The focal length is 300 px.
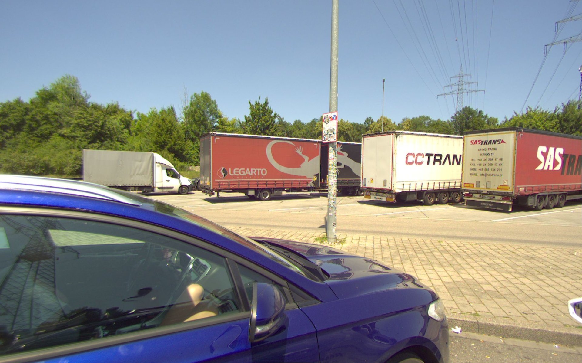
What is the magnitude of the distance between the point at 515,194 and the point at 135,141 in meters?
40.0

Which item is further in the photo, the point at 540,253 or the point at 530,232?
the point at 530,232

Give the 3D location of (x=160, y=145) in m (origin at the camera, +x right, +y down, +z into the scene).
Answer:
(-16.37, -4.48, 36.80)

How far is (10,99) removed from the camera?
1582 inches

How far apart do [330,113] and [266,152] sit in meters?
12.8

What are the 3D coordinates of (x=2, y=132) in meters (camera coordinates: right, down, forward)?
(-36.20, -6.19, 37.16)

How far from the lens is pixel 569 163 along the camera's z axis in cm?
1762

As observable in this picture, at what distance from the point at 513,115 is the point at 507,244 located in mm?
41495

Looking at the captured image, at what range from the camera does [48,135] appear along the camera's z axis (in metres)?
42.2

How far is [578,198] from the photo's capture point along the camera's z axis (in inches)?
824

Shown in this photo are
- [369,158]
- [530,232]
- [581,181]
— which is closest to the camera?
[530,232]

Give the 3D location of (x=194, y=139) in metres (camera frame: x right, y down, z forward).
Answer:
(-13.68, -5.87, 41.22)

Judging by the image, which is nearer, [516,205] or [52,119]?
[516,205]

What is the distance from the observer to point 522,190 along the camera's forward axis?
14932 millimetres

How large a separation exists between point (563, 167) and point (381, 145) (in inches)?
422

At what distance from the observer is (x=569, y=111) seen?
34959 mm

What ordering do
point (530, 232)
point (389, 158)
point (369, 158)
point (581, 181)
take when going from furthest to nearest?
point (581, 181), point (369, 158), point (389, 158), point (530, 232)

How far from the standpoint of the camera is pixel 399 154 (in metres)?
16.0

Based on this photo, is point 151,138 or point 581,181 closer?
point 581,181

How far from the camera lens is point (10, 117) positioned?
37.3 meters

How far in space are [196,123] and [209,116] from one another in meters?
1.97

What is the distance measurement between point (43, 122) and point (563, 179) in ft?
179

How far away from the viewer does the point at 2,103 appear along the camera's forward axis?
39473 mm
